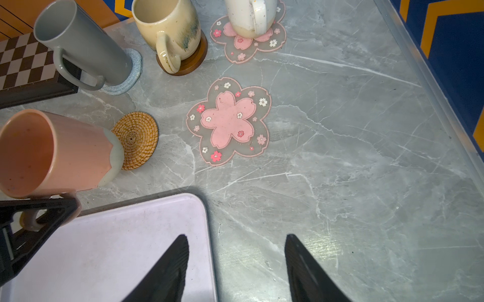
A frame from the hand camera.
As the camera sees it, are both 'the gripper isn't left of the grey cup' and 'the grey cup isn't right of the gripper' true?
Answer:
yes
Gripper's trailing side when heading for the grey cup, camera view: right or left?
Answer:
right
